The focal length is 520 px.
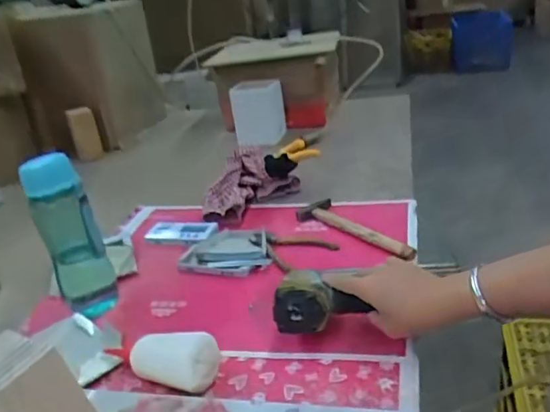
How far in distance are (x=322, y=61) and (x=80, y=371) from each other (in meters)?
0.948

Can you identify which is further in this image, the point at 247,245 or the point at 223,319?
the point at 247,245

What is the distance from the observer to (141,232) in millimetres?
959

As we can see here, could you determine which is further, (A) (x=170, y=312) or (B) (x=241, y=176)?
(B) (x=241, y=176)

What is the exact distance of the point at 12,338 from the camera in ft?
1.721

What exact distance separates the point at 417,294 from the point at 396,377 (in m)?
0.105

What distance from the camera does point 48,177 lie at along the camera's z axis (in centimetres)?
67.6

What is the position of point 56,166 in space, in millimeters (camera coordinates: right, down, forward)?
(-283, -51, 678)

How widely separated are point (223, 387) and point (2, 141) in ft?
3.331

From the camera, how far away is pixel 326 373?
57.9 cm

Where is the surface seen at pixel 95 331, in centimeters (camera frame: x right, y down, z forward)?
(-24.8, 17.4, 72.3)

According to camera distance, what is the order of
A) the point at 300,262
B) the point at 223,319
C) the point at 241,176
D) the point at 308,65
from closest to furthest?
the point at 223,319 < the point at 300,262 < the point at 241,176 < the point at 308,65

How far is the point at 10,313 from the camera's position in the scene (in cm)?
89.6

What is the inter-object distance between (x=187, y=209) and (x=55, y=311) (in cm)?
32.4

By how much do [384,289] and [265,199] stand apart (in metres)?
0.498

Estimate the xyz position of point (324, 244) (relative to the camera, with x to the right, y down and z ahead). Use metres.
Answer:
(0.080, 0.063, 0.844)

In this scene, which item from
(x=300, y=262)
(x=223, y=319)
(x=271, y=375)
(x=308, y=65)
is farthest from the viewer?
(x=308, y=65)

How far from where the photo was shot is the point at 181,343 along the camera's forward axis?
1.952 feet

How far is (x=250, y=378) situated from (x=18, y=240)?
63.7 centimetres

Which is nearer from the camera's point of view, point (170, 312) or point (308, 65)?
point (170, 312)

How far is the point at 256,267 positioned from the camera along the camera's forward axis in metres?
0.799

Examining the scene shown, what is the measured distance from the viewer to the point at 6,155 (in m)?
1.337

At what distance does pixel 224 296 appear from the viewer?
2.465ft
